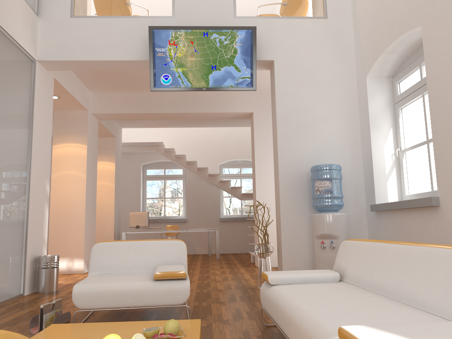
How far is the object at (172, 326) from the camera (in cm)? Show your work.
Edge pixels: (163, 327), (179, 327)
Actual span ~ 9.3 cm
Span in pixels = 179 - 163 = 16 px
Focal length ~ 390 px
Depth = focal length * actual span / span in pixels = 390 * 9.3 / 16 = 226.7 cm
